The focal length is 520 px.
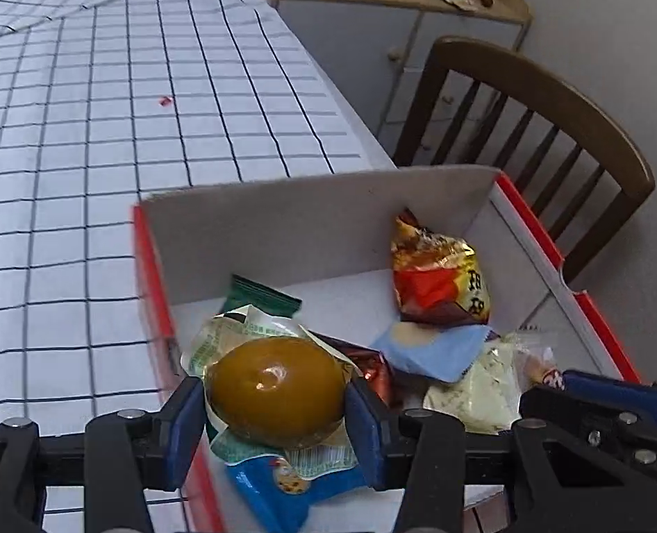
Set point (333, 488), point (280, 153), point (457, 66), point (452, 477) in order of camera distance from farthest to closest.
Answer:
point (457, 66) → point (280, 153) → point (333, 488) → point (452, 477)

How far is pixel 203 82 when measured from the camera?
0.56 meters

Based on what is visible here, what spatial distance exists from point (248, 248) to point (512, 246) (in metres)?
0.20

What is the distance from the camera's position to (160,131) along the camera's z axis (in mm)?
492

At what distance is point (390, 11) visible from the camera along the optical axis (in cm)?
84.9

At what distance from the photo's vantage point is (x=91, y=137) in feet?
1.52

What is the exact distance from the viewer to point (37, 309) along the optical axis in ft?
1.10

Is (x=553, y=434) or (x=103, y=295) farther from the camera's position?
(x=103, y=295)

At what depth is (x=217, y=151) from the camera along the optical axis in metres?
0.49

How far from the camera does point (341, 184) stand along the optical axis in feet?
1.13

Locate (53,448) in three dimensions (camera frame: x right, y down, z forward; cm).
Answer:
(-5.2, 3.6, 8.6)

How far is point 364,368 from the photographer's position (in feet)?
1.03

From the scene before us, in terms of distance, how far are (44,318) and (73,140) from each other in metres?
0.21

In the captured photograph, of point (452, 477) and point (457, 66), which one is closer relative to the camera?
point (452, 477)

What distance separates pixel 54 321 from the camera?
334 millimetres

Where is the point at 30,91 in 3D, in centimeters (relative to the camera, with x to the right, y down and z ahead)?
(-32.9, -19.8, 48.8)

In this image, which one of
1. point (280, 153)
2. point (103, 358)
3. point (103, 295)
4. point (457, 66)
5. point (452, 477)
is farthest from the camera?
point (457, 66)

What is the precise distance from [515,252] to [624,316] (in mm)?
729

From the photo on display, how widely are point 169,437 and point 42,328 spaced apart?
0.28m

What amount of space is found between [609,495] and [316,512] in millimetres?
266

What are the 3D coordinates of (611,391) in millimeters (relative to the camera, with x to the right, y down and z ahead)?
(113, 49, 181)

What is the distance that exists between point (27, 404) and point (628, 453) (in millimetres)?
330

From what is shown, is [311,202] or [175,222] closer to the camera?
[175,222]
